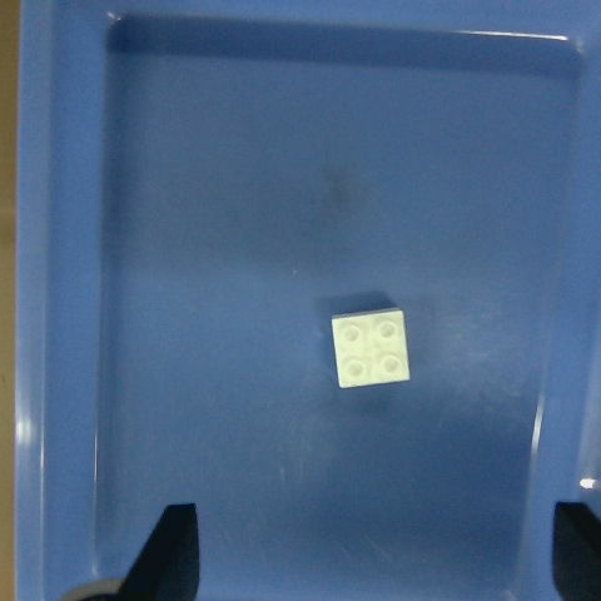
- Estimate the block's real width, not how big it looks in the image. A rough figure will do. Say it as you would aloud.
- three centimetres
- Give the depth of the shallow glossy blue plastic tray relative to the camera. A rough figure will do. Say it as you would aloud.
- twenty-seven centimetres
